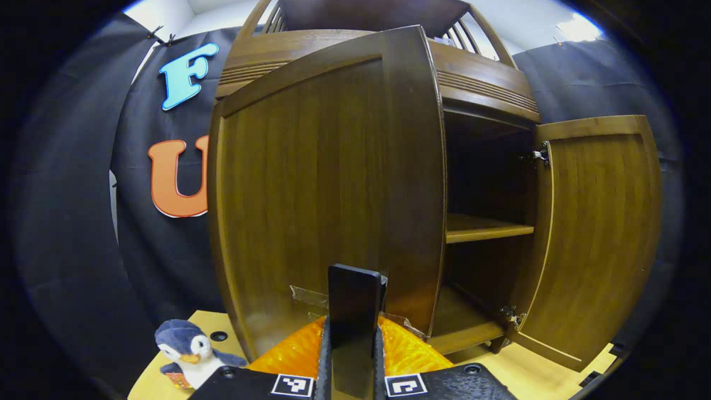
Seen from the camera, point (436,271) lies at a depth of 12.4 cm.
The estimated distance from point (187,339) to the penguin toy seen at (190,349) is 2.1 cm.
The penguin toy seen at (190,349) appears at a camera distance of 20.5 cm.
